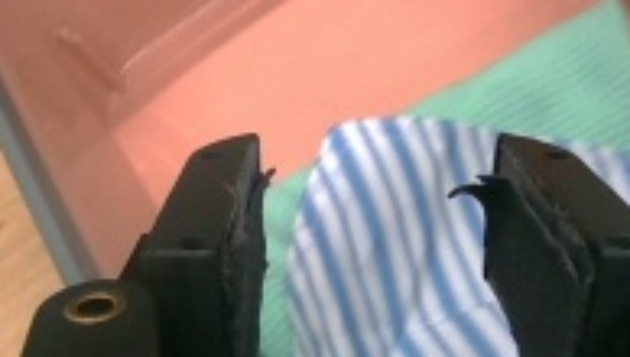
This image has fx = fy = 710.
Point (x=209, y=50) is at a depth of 282 mm.
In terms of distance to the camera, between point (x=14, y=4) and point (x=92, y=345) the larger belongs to point (x=14, y=4).
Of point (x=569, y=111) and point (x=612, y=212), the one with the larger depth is point (x=569, y=111).
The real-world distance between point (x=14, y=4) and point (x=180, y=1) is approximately 66 mm.
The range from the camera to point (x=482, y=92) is 216 mm.
